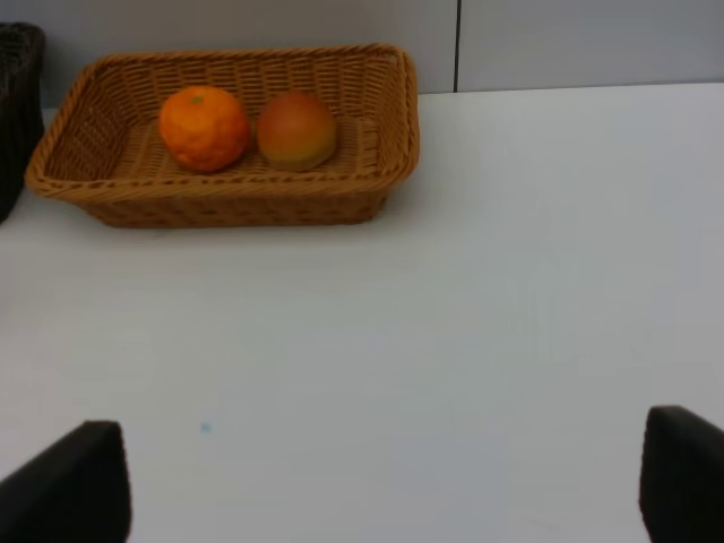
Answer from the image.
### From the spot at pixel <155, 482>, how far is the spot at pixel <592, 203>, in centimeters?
Roughly 39.3 cm

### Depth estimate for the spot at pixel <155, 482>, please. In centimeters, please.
Roughly 41.7 cm

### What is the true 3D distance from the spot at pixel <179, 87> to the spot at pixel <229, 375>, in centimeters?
Roughly 31.1 cm

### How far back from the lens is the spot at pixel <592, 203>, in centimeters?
Roughly 56.2 cm

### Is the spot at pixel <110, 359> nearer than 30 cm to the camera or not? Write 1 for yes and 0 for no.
0

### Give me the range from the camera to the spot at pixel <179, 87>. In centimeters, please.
Roughly 64.3 cm

